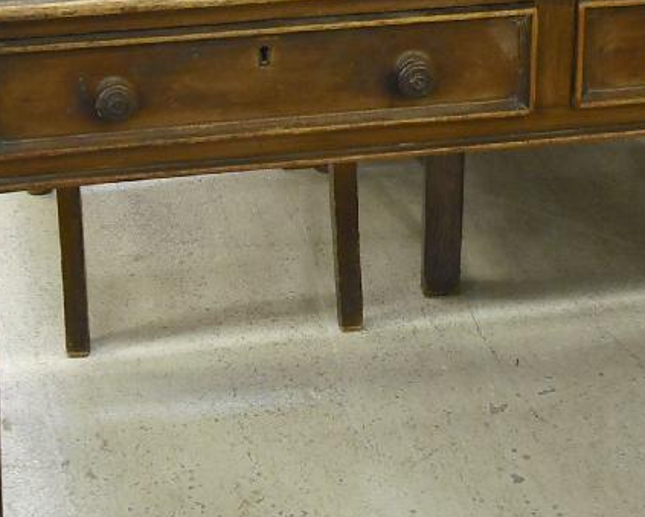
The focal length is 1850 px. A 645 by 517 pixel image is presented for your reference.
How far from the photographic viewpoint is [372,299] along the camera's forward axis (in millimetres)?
2893

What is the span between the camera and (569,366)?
271 cm

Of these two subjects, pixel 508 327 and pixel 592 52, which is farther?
pixel 508 327

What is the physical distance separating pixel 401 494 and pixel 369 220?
766 millimetres

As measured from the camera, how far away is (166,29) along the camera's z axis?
5.58ft

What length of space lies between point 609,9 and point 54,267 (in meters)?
1.45

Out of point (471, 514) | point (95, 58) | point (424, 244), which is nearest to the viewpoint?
point (95, 58)

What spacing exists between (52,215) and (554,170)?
87 centimetres

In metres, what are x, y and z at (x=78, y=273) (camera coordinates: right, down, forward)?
(-0.35, 0.02, 2.70)

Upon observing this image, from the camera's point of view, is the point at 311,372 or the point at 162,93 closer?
the point at 162,93

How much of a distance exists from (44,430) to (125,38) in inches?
40.6

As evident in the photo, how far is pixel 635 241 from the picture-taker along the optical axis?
3.03 metres

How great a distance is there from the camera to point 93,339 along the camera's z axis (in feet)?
9.23

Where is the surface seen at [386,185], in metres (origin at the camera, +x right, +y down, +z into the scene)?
(0.11, -0.13, 3.25)

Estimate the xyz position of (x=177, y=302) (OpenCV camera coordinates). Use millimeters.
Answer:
(-223, 68, 2891)

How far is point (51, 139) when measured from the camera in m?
1.73

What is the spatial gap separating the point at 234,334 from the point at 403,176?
1.98ft

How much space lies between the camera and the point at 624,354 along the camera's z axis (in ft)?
8.98

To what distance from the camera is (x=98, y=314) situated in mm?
2869

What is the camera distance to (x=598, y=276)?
115 inches

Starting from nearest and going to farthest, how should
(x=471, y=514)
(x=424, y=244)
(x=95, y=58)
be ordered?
(x=95, y=58) → (x=471, y=514) → (x=424, y=244)

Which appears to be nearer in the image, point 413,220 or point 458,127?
point 458,127

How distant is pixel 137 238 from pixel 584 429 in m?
0.87
